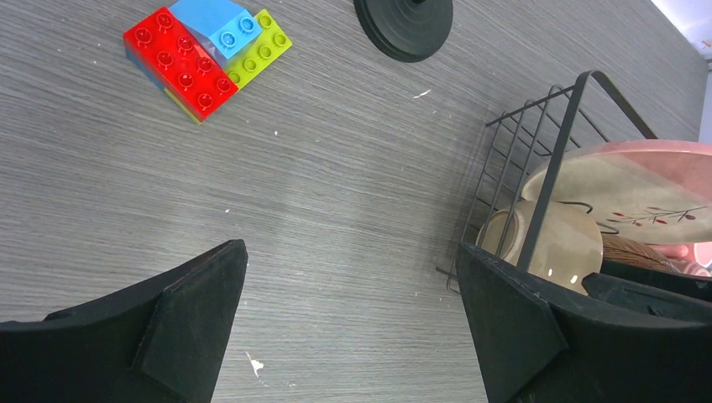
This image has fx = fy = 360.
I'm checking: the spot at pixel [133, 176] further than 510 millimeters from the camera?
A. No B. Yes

A

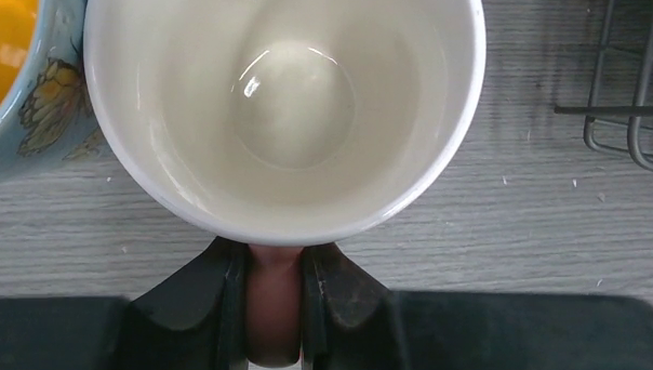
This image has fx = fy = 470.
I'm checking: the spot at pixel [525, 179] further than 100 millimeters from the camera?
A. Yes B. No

A

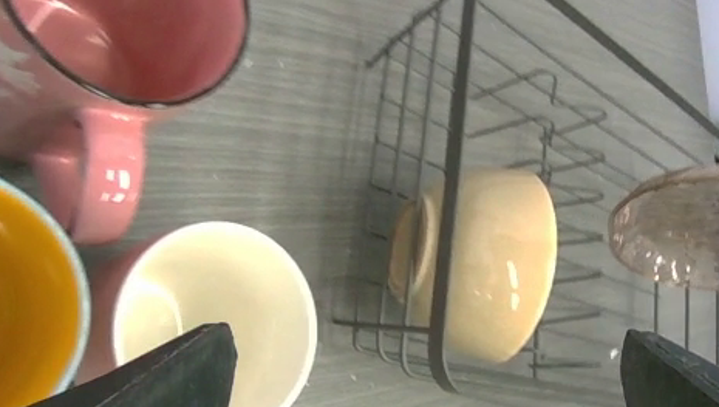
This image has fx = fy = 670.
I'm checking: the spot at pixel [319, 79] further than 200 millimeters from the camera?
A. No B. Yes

B

